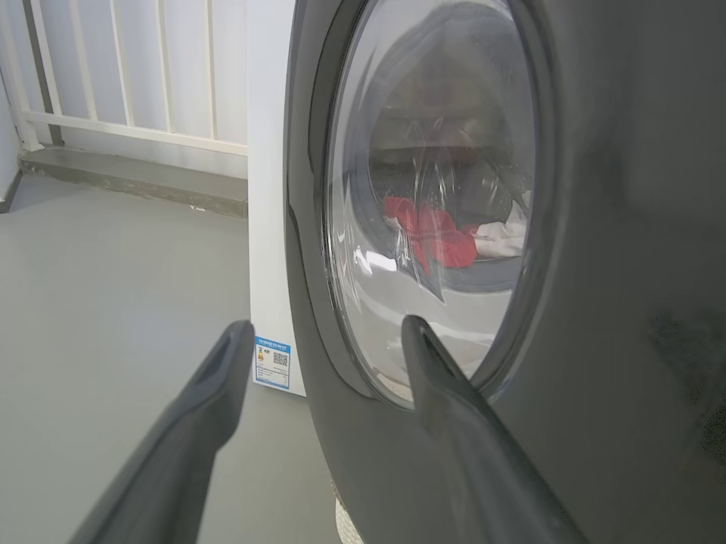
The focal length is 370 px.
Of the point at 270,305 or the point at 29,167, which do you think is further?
the point at 29,167

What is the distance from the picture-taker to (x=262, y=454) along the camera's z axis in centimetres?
54.5

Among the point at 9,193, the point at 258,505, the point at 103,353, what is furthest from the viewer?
the point at 9,193

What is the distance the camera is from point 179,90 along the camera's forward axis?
1.036 meters

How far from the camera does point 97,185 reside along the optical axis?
122.2cm

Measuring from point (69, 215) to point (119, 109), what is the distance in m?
0.366

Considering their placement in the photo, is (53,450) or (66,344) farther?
(66,344)

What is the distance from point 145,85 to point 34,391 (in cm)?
90.2

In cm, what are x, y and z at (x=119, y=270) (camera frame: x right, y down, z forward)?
(-60.7, -0.4, 87.7)

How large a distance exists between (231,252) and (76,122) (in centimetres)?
69.9

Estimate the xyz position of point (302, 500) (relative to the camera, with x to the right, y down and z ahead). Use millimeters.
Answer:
(-82, 310, 498)

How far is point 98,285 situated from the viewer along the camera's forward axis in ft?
2.669

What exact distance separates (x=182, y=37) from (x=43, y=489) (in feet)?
3.535

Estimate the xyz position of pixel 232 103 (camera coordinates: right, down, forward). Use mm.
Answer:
(-383, -498, 1045)

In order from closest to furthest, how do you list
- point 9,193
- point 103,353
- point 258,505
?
point 258,505, point 103,353, point 9,193

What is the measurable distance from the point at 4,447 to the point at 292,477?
0.407m

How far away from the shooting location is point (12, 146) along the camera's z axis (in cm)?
105.7

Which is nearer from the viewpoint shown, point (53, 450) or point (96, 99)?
point (53, 450)

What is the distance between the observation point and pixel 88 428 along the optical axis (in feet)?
1.710

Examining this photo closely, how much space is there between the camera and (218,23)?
0.938 meters

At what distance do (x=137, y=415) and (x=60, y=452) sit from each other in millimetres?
106

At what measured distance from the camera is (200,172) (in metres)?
1.236

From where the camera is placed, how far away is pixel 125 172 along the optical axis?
3.829ft
